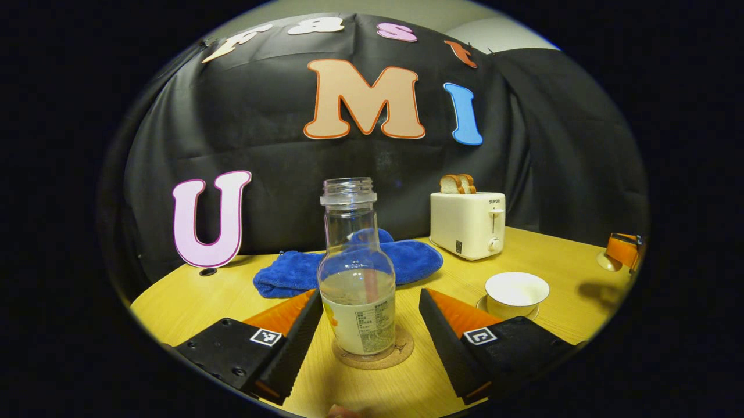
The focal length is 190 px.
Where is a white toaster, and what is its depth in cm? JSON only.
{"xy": [468, 215], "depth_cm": 34.1}
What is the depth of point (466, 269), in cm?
31.8
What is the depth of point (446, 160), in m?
0.543
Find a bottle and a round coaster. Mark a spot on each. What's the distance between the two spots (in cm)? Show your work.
Bottle: at (355, 269), depth ≈ 11.7 cm
Round coaster: at (404, 346), depth ≈ 14.8 cm
Offset in the image plane ≈ 12.9 cm
Depth offset = 14.8 − 11.7 = 3.1 cm
Total distance = √(offset in the image plane² + depth offset²) = √(12.9² + 3.1²) = 13.3 cm
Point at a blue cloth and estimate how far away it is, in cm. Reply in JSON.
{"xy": [288, 277], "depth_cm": 26.7}
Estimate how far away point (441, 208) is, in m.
0.440
